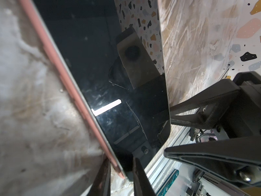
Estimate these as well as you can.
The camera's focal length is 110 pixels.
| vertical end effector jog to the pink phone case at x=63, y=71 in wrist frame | Up 7.7 centimeters |
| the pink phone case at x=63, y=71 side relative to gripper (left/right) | Left |
